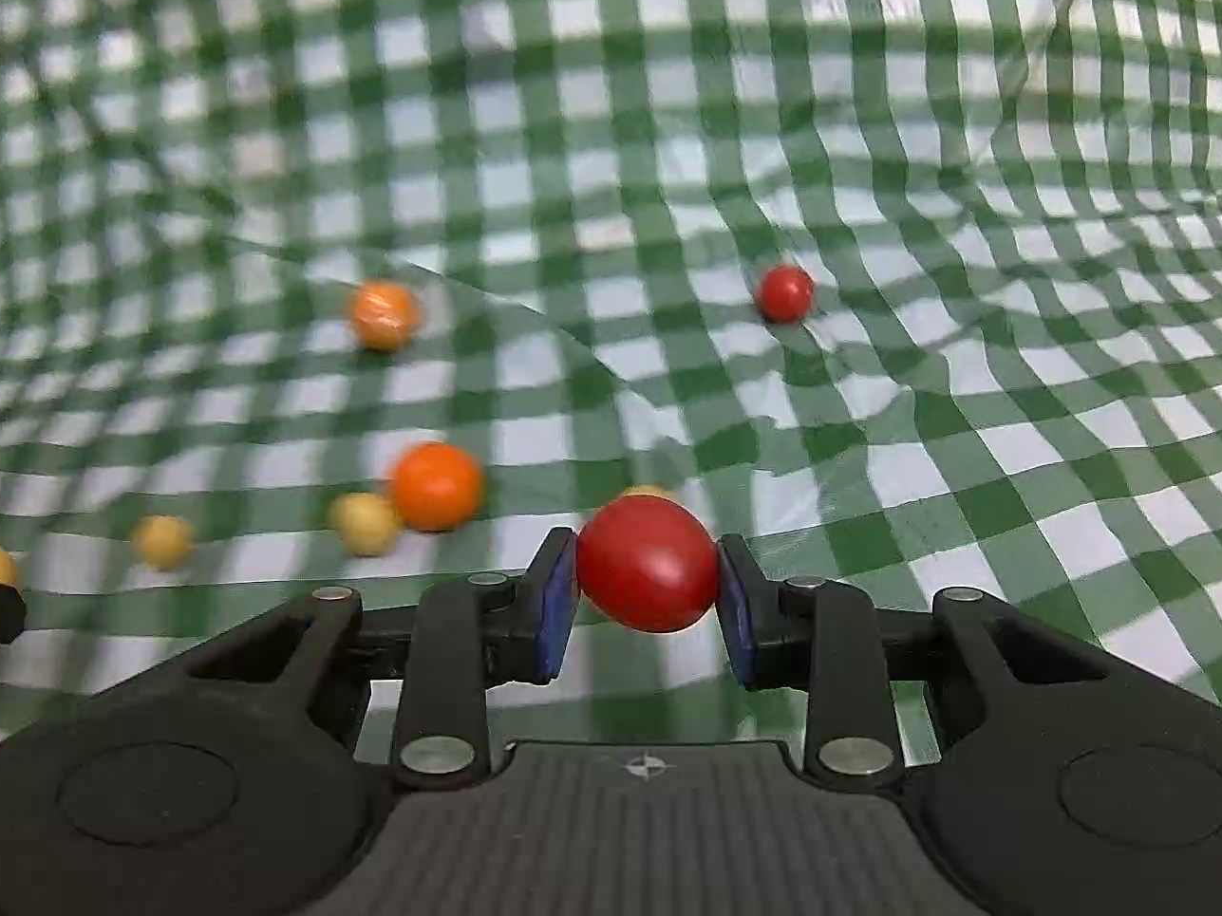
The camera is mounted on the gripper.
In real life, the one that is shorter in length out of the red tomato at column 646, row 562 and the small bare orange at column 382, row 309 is the red tomato.
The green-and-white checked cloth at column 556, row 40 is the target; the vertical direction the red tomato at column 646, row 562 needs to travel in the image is up.
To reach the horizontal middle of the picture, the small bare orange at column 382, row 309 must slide right.
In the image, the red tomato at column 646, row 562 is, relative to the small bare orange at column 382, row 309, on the right.
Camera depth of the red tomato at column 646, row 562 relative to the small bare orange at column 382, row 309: closer.
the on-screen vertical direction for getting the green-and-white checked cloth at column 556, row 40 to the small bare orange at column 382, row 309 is down
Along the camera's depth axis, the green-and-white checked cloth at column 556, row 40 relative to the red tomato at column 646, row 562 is farther.
